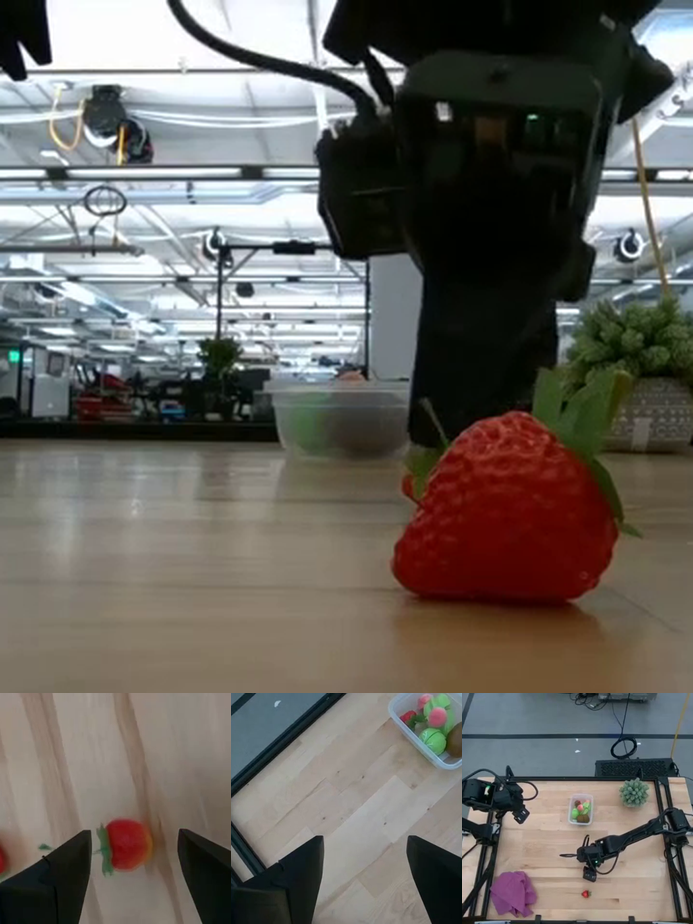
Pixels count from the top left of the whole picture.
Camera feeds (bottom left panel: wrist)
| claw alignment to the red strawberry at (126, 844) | Left 0.4 cm, then down 0.2 cm. |
